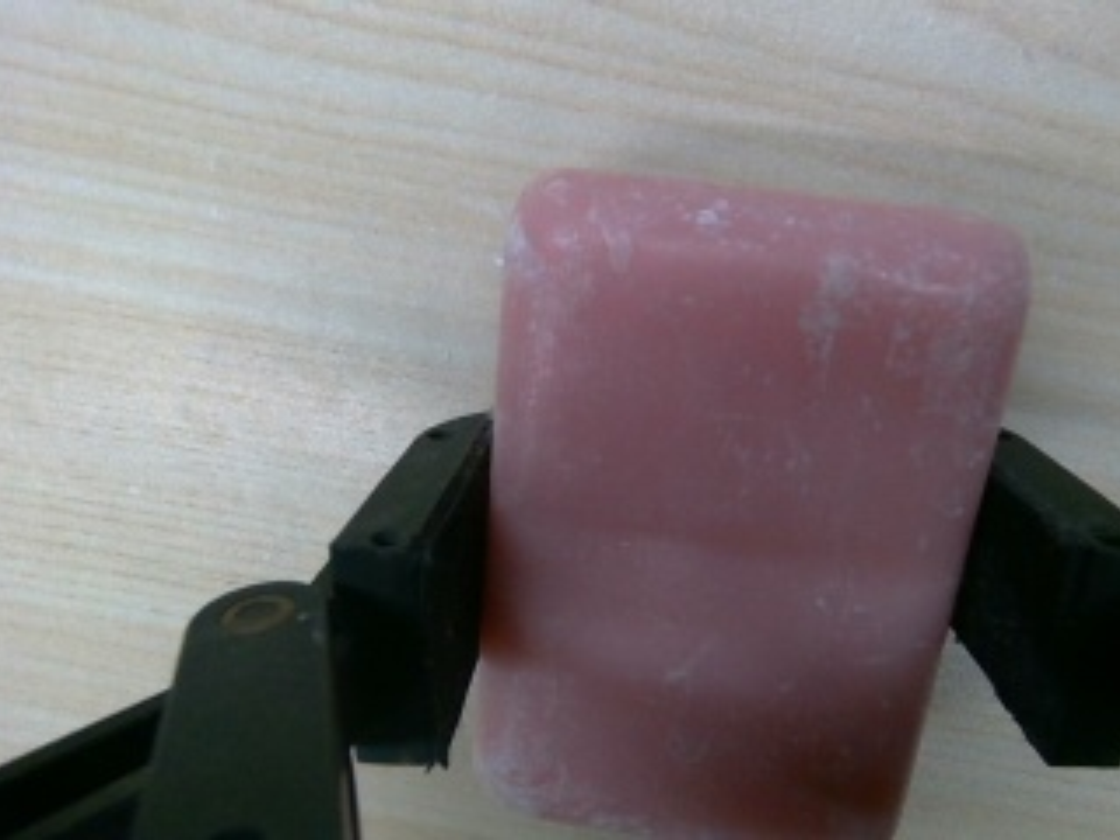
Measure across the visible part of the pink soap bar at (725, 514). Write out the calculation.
Actual span: about 4.4 cm
Endpoints: (493, 488), (963, 541)
Span in pixels = sqrt((963 - 493)^2 + (541 - 488)^2) = 473 px
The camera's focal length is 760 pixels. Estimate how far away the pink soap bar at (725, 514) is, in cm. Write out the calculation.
Distance = focal length * actual span / span in pixels = 760 * 4.4 / 473 = 7.1 cm
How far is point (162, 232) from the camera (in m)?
0.106
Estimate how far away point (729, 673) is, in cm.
7.3
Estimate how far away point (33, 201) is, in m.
0.107
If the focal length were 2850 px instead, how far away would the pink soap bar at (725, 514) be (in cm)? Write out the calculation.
Distance = focal length * actual span / span in pixels = 2850 * 4.4 / 473 = 26.5 cm
